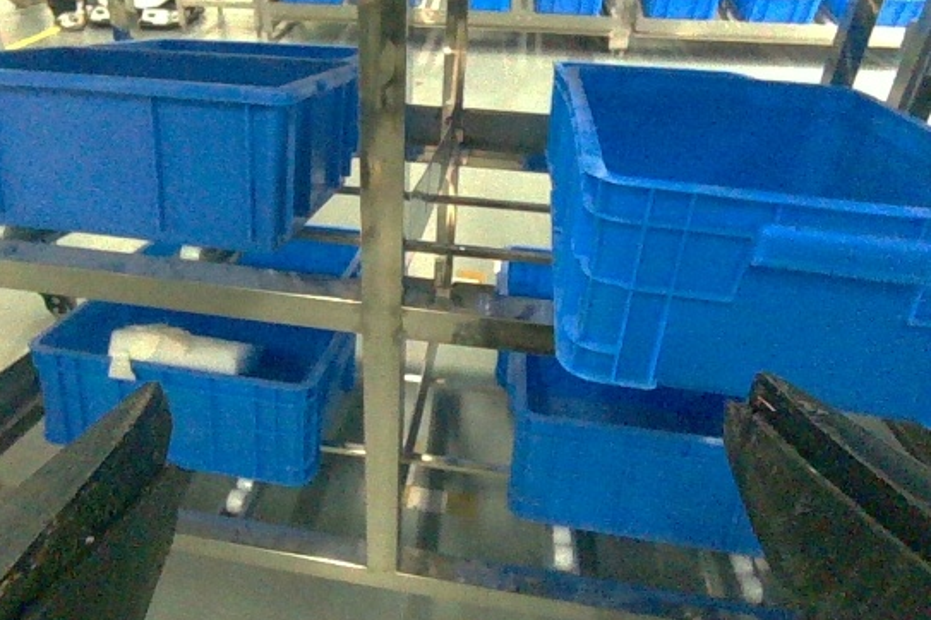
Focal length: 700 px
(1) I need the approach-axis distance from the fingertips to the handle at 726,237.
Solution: 0.307 m
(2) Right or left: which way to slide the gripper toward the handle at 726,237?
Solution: right
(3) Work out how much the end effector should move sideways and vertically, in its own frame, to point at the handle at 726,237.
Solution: right: 0.205 m / down: 0.157 m
